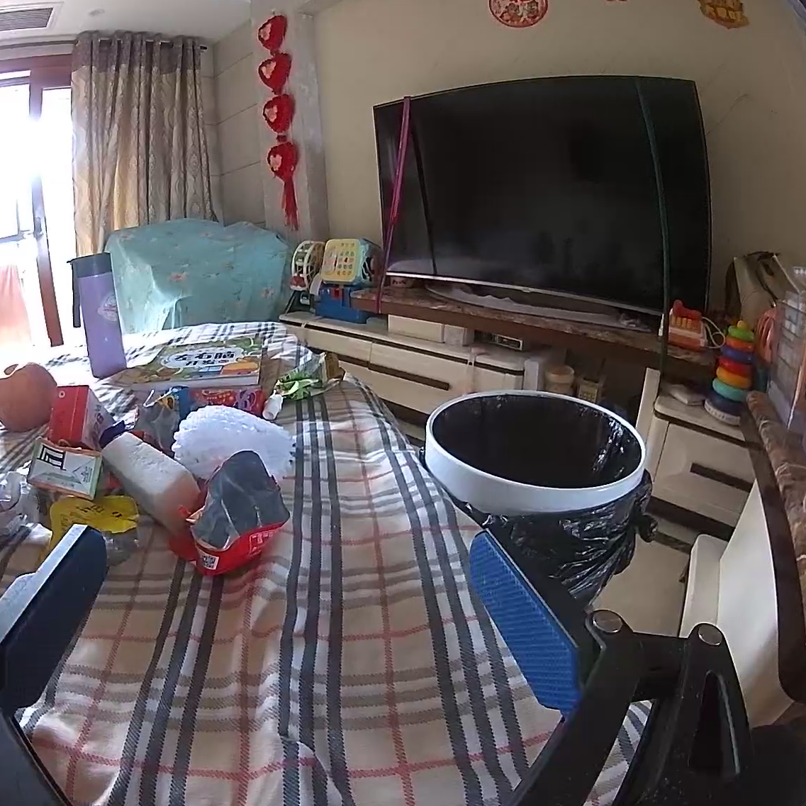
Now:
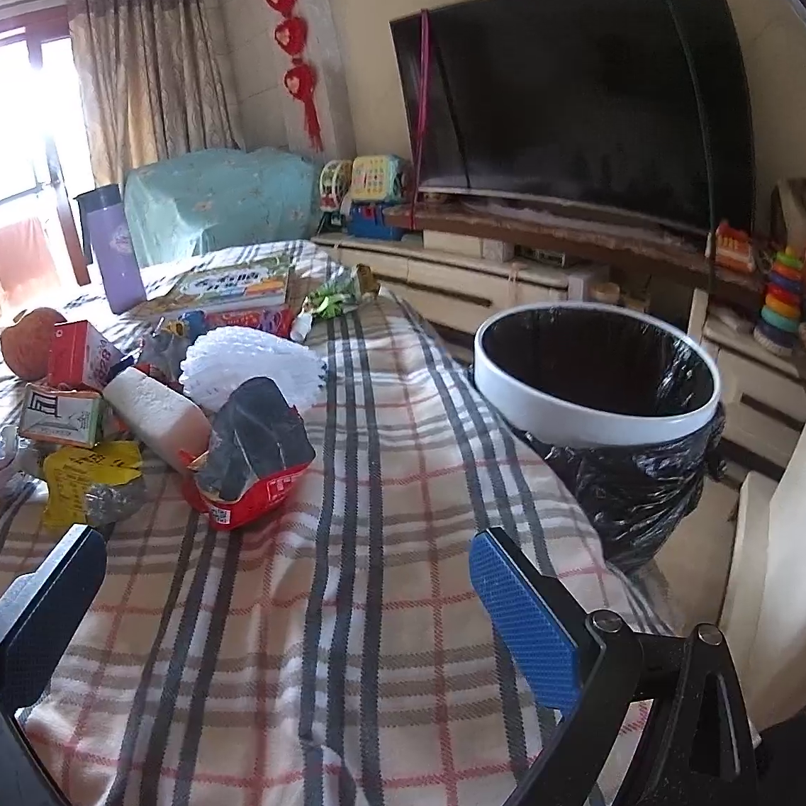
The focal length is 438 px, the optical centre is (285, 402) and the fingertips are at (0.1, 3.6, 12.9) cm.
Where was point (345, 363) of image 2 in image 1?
[311, 442]
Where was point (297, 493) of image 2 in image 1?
[271, 548]
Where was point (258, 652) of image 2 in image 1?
[240, 671]
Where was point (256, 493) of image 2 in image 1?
[240, 544]
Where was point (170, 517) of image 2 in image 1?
[158, 564]
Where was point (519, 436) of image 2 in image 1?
[461, 506]
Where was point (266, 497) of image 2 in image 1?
[248, 548]
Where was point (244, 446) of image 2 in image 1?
[227, 507]
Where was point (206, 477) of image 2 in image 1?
[199, 529]
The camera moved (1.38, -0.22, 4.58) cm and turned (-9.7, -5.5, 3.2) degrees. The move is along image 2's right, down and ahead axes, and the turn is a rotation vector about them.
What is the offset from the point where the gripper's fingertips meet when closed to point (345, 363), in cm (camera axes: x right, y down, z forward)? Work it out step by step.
Same point in image 1: (311, 442)
Lens distortion: small
With the camera's turn undone = (311, 442) rotated by (9.7, 5.5, -3.2) degrees = (354, 365)
Parallax in x = 354 − 345 = 9 px, too small to triangulate
Estimated depth ≈ 34.5 cm
Right of the camera = (x − centre x) × depth ÷ focal length = (345 − 285) × 34.5 ÷ 438 = 4.7 cm
Down from the camera = (y − centre y) × depth ÷ focal length = (363 − 402) × 34.5 ÷ 438 = -3.1 cm
Offset = (right, down, depth) − fingertips = (4.7, -3.1, 34.5) − (0.1, 3.6, 12.9) = (4.6, -6.7, 21.6) cm
Between the fingers? no
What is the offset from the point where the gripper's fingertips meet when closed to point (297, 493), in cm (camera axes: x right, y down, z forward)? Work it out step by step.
Same point in image 1: (271, 548)
Lens distortion: too large to triangulate
Estimated depth ≈ 22.1 cm
Right of the camera = (x − centre x) × depth ÷ focal length = (297 − 285) × 22.1 ÷ 438 = 0.6 cm
Down from the camera = (y − centre y) × depth ÷ focal length = (493 − 402) × 22.1 ÷ 438 = 4.6 cm
Offset = (right, down, depth) − fingertips = (0.6, 4.6, 22.1) − (0.1, 3.6, 12.9) = (0.5, 1.0, 9.2) cm
Between the fingers? no
